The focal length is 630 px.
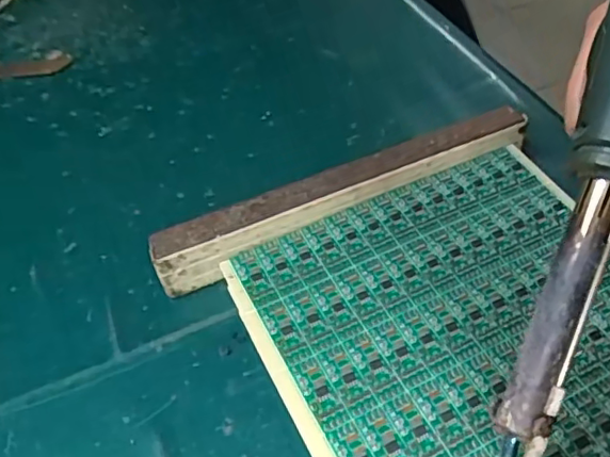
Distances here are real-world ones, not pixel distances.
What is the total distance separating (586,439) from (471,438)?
0.041 m

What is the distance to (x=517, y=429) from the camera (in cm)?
18.0

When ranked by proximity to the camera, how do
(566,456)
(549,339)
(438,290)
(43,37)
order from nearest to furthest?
(549,339)
(566,456)
(438,290)
(43,37)

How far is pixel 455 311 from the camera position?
25.8cm

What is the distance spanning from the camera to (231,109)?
40.4 centimetres

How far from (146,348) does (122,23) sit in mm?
304

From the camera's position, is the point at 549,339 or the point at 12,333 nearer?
the point at 549,339

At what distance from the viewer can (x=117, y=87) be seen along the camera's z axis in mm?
433

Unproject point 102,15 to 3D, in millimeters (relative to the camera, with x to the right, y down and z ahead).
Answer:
(-152, -162, 502)

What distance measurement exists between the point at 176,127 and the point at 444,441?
0.255 meters

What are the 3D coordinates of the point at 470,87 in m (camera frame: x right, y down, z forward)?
(0.107, -0.090, 0.398)

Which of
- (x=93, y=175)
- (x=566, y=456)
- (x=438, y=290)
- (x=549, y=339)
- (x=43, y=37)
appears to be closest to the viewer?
(x=549, y=339)

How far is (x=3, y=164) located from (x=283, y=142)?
0.164 m

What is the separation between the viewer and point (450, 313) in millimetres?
259

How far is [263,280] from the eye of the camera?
280 mm

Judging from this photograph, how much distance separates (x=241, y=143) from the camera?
37.7 cm

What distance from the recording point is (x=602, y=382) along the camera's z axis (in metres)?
0.229

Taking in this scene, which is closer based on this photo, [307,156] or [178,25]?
[307,156]

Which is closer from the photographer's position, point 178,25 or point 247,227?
point 247,227

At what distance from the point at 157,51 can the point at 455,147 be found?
25.0cm

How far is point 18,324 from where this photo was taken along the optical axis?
296 mm

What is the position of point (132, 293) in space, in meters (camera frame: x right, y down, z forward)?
(-0.081, 0.031, 0.304)

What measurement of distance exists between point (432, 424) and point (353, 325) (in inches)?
2.13
